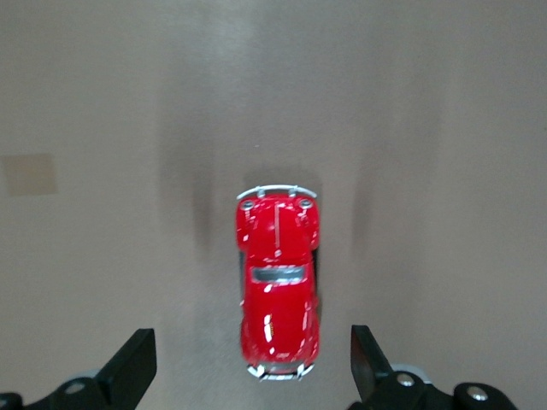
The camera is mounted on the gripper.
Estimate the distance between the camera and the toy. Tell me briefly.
0.167 meters or so.

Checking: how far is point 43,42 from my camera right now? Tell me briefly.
0.177 meters or so.

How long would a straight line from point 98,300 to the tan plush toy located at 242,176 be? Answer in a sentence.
I don't see the tan plush toy anywhere in the frame.

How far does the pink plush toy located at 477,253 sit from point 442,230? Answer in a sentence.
I'd need a view that shows the pink plush toy, and this one doesn't.

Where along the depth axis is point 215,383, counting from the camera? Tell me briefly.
0.212 meters from the camera.

